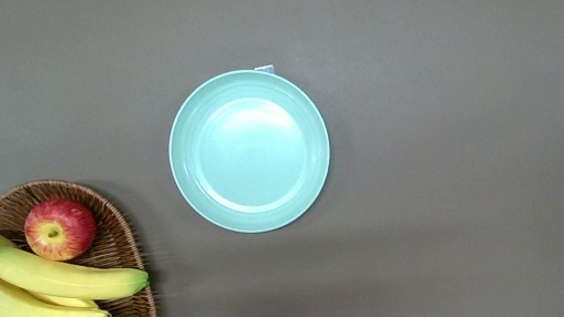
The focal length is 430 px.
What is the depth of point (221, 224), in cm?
54.3
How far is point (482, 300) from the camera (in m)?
0.585
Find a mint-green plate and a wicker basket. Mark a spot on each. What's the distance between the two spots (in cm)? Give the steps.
Mint-green plate: at (248, 150), depth ≈ 54.5 cm
Wicker basket: at (125, 251), depth ≈ 54.2 cm
Difference in the image plane ≈ 20.1 cm
Depth difference = 54.5 - 54.2 = 0.3 cm
Distance = √(difference in the image plane² + depth difference²) = √(20.1² + 0.3²) = 20.1 cm
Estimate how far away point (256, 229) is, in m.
0.545
